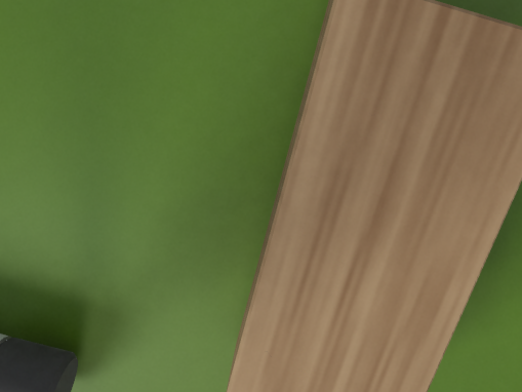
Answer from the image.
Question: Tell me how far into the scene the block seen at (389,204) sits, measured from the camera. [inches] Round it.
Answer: 3 inches

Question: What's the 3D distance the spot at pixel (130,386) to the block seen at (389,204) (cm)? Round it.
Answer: 8 centimeters

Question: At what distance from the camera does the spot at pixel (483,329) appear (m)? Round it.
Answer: 0.11 meters

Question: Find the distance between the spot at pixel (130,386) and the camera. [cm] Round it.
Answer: 12 centimeters

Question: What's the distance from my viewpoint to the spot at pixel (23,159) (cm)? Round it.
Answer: 10 centimeters

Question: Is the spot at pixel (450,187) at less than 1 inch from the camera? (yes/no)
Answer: no

